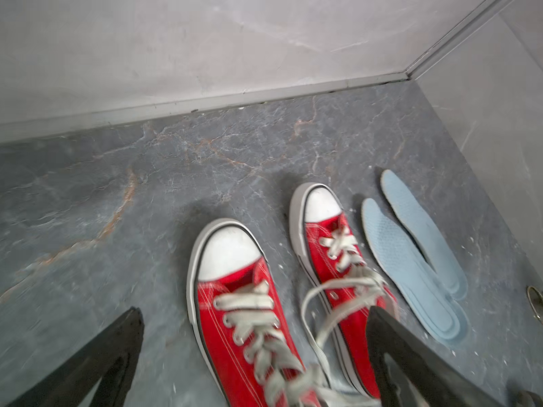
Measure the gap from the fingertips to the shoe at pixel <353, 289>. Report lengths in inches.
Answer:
7.8
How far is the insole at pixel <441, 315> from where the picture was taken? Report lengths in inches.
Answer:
14.3
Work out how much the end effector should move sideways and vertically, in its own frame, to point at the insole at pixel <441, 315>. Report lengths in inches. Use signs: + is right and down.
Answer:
(11.7, 9.4)
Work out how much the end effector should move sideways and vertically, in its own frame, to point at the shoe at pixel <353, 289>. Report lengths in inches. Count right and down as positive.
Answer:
(4.3, 4.5)
